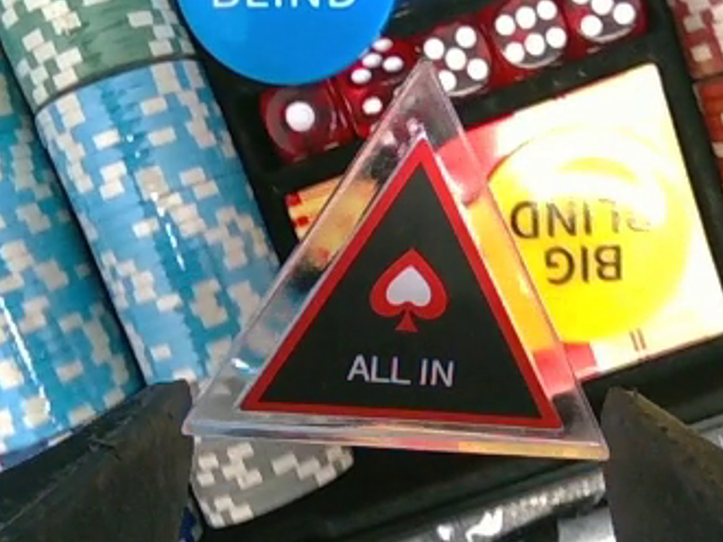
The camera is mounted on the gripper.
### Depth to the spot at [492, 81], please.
20.0 centimeters

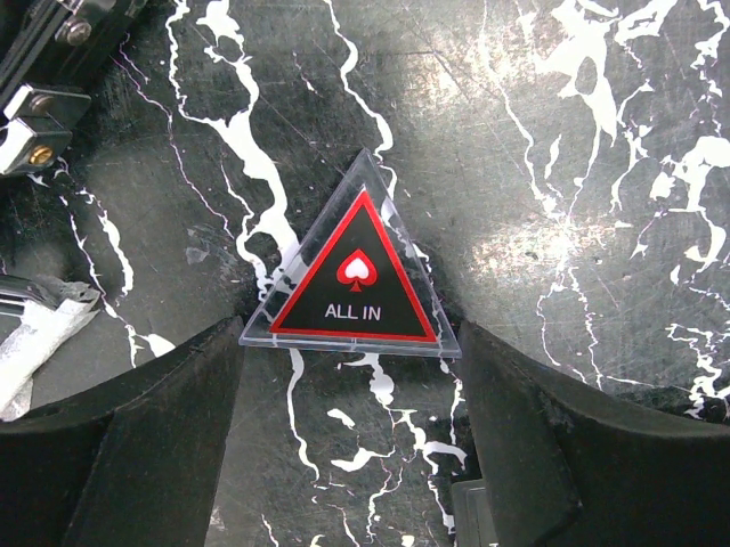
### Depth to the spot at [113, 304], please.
14.8 centimeters

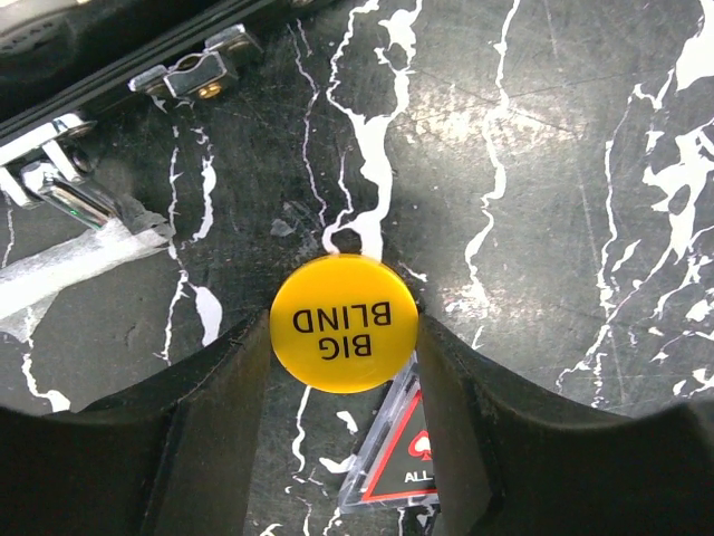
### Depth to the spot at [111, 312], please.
15.0 centimeters

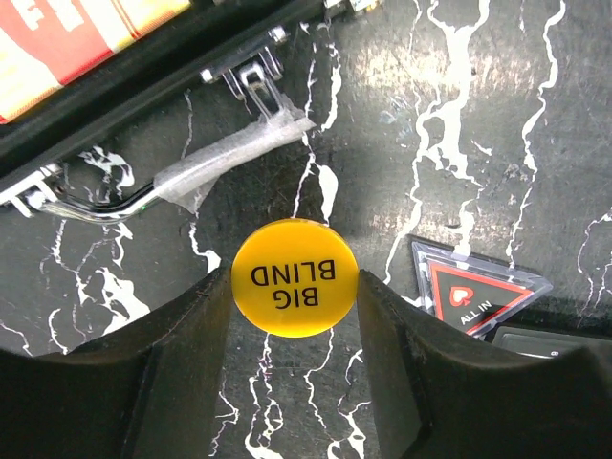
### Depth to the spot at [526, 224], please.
18.0 centimeters

